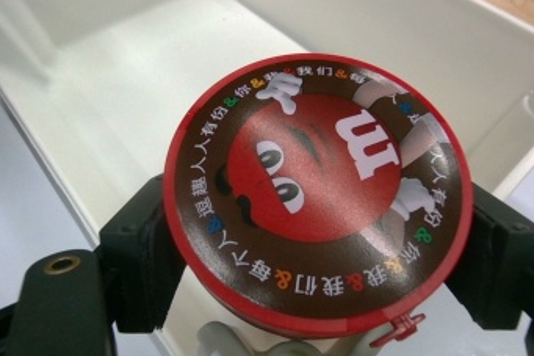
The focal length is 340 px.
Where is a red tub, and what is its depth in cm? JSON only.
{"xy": [315, 195], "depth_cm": 6.9}
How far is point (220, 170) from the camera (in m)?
0.07
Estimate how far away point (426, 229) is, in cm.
6.7
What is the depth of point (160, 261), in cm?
7.3
